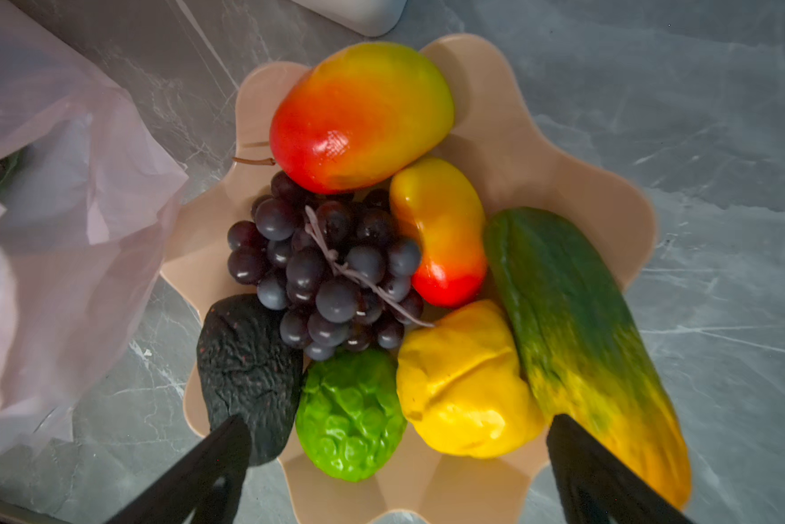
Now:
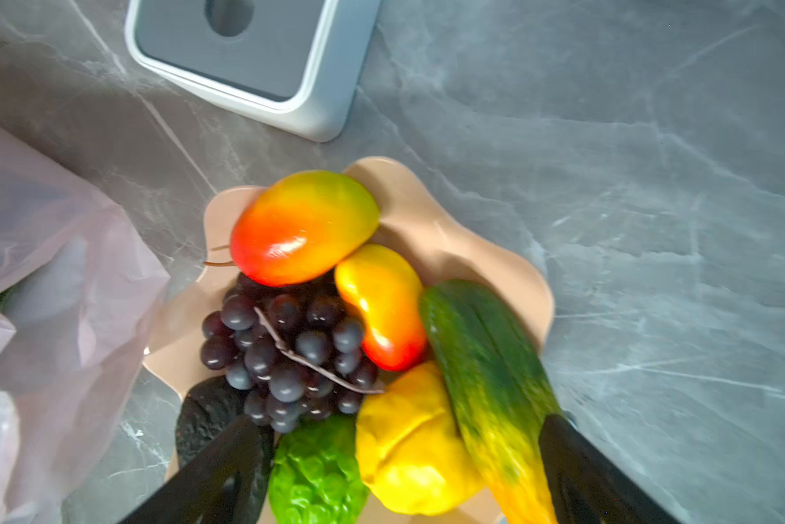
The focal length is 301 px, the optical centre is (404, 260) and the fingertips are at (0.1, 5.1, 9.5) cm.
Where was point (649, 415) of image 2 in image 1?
[699, 381]
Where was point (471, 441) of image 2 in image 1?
[545, 384]
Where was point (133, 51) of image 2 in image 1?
out of view
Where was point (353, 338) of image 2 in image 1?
[410, 260]
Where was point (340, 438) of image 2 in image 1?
[379, 372]
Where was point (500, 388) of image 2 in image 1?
[592, 328]
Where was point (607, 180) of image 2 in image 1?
[708, 115]
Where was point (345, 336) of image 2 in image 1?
[401, 257]
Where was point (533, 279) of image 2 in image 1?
[639, 208]
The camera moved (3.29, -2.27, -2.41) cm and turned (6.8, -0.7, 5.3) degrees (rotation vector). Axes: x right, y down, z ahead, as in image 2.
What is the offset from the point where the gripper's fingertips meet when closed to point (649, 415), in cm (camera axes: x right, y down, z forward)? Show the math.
Match in image 1: (699, 381)
Lens distortion: small
Without the rotation = (699, 381) rotated by (-6.8, 0.7, -5.3) degrees = (734, 396)
Shift in x = 734 − 649 = 85 px
Pixels from centre = 734 − 404 = 330 px
Depth = (focal length × move right − pixels from centre × move ahead) / shift = (301 × 3.29 − 330 × (-2.41)) / 85 = (990.29 − (-795.3)) / 85 = 1785.59 / 85 = 21.0 cm
Right of the camera ≈ 17.2 cm
Down from the camera ≈ 10.0 cm
From the fingertips = (right, down, depth) − fingertips = (17.2, 10.0, 21.0) − (0.1, 5.1, 9.5) = (17.1, 4.9, 11.5) cm
Between the fingers? no
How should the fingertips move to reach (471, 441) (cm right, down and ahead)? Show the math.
Match in image 1: (545, 384)
Lens distortion: small
Without the rotation = (545, 384) rotated by (-6.8, 0.7, -5.3) degrees = (571, 414)
Shift in x = 571 − 471 = 100 px
Pixels from centre = 571 − 404 = 167 px
Depth = (focal length × move right − pixels from centre × move ahead) / shift = (301 × 3.29 − 167 × (-2.41)) / 100 = (990.29 − (-402.47)) / 100 = 1392.76 / 100 = 13.9 cm
Right of the camera ≈ 3.1 cm
Down from the camera ≈ 7.8 cm
From the fingertips = (right, down, depth) − fingertips = (3.1, 7.8, 13.9) − (0.1, 5.1, 9.5) = (3.0, 2.7, 4.4) cm
Between the fingers? no
